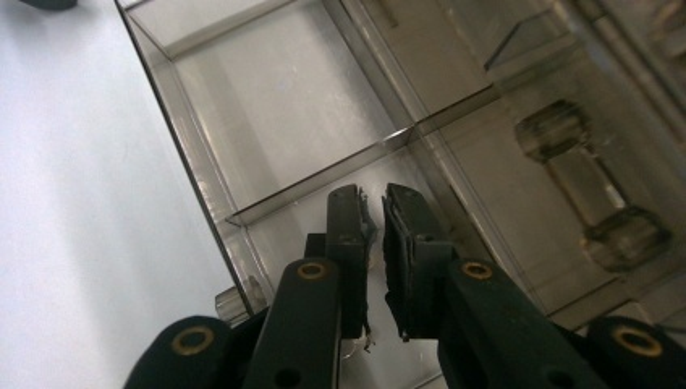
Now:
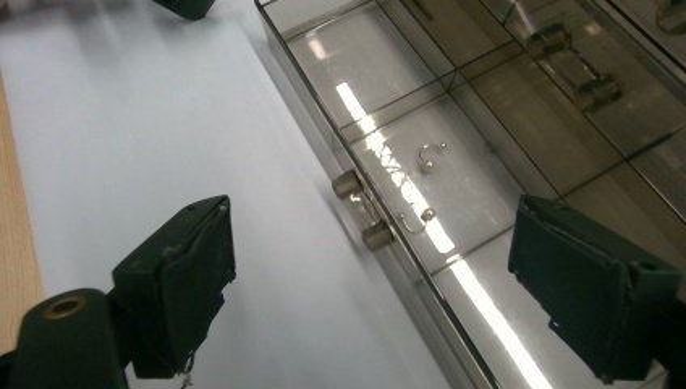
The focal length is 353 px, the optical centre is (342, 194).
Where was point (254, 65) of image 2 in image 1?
[141, 88]
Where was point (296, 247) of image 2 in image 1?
hidden
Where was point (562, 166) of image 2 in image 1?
[554, 265]
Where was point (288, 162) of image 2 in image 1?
[176, 241]
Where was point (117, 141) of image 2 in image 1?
out of view
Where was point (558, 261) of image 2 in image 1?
on the gripper
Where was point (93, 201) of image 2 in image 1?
out of view
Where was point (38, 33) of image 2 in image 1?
out of view
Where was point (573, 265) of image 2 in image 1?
on the gripper
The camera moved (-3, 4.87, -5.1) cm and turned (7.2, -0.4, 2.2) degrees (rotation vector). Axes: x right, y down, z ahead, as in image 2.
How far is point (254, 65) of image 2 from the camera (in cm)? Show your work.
Match in image 1: (141, 88)
Lens distortion: small
Without the rotation = (141, 88) rotated by (-7.2, 0.4, -2.2) degrees = (147, 143)
Disparity in x = 147 - 254 = -107 px
Pixels from centre = 147 - 342 = -195 px
Depth = (focal length · move right - pixels from centre · move ahead) / disparity = (353 · (-3) - (-195) · (-5.1)) / (-107) = (-1059 - 994.5) / (-107) = -2053.5 / (-107) = 19.2 cm
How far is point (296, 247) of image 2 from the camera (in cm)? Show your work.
Match in image 1: hidden, so can't triangulate
Estimated depth ≈ 15.7 cm
